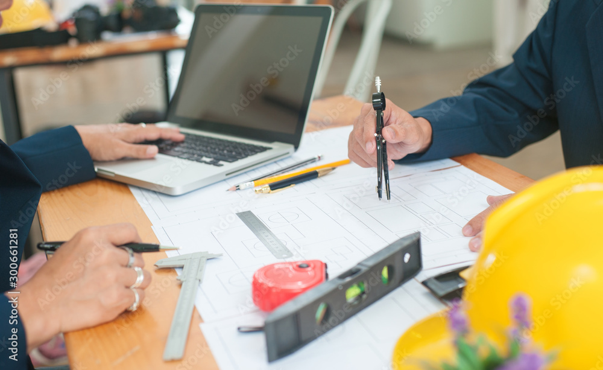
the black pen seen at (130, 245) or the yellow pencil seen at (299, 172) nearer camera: The black pen
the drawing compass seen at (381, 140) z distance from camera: 100.7 cm
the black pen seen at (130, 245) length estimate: 15.5 cm
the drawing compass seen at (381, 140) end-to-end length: 15.5 cm
